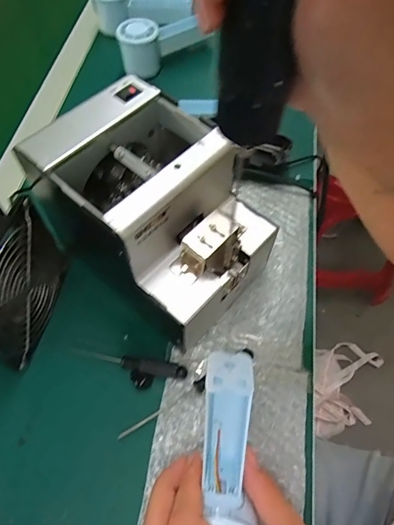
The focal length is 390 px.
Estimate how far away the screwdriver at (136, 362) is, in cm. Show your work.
Opposite edges: (73, 352), (186, 368)
True span parallel to the image plane ≈ 10.3 cm
Span in pixels = √((186 − 73)² + (368 − 352)²) = 114 px
Distance = focal length × true span ÷ span in pixels = 390 × 10.3 ÷ 114 = 35.2 cm
